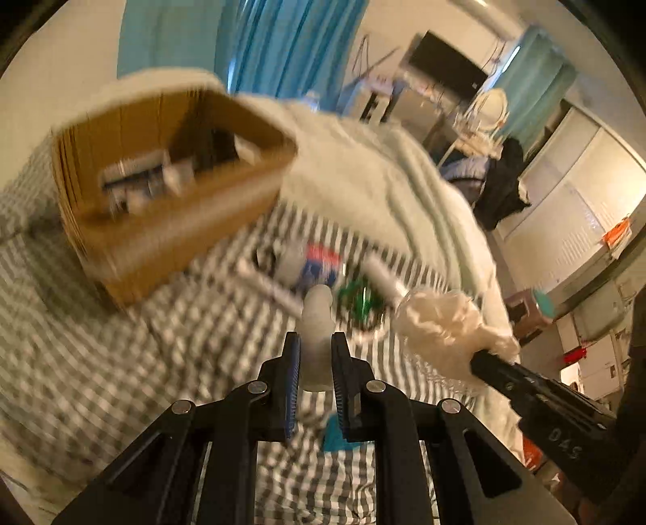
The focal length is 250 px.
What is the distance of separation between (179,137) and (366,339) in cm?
44.7

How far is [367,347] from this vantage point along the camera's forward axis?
34.0 centimetres

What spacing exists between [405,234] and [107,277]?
48.4 centimetres

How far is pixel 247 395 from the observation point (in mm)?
72

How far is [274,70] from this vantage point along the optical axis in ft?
4.803

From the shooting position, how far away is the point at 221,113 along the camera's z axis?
0.304 meters

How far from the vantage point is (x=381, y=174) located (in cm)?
56.7

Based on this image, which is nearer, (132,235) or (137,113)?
(132,235)

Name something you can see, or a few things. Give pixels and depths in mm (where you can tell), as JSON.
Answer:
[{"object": "thin white pen-like tube", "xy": [267, 283], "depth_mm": 324}, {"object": "long white tube", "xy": [317, 319]}, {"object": "water bottle", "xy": [311, 267]}, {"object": "open cardboard box", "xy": [162, 194]}]

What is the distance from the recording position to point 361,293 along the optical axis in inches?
14.60

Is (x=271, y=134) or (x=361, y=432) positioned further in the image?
(x=271, y=134)

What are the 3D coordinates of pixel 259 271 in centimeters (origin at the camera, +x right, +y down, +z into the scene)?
(-7.9, -0.5, 33.7)

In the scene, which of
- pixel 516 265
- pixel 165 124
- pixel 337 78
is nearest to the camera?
pixel 165 124

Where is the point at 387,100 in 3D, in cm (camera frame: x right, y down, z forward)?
(51.3, -126.6, 142.0)

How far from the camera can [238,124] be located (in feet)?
0.995

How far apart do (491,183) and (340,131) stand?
139.3 centimetres

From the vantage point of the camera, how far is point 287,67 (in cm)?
144.5

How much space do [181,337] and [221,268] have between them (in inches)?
4.52
